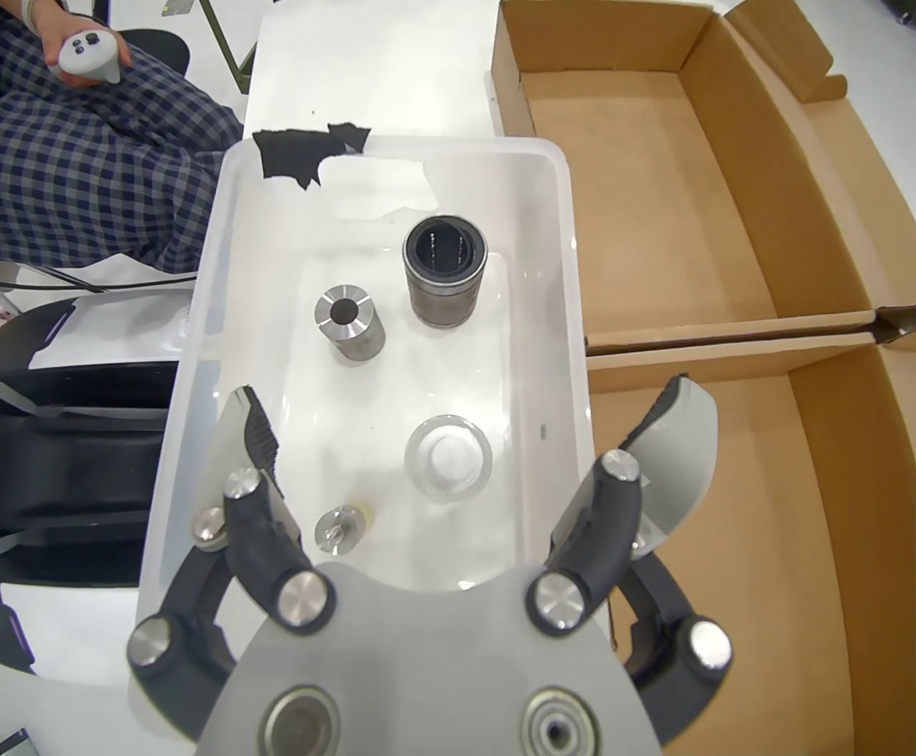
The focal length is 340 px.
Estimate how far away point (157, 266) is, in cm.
46.5
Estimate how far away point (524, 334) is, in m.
0.252
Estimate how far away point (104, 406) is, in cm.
57.2
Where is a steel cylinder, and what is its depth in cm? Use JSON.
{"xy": [348, 323], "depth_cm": 21.4}
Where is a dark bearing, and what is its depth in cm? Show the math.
Pixel: (445, 275)
Edge pixels: (403, 261), (481, 280)
Size in pixels = √((481 - 403)² + (280 - 261)²) = 80 px
Physical size ≈ 4.8 cm
Distance from the camera = focal length · physical size / size in pixels = 340 · 4.8 / 80 = 20.4 cm
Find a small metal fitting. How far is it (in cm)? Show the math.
Pixel: (341, 530)
Edge pixels: (324, 514), (355, 545)
Size in pixels = √((355 - 324)² + (545 - 514)²) = 44 px
Physical size ≈ 2.5 cm
Distance from the camera = focal length · physical size / size in pixels = 340 · 2.5 / 44 = 19.3 cm
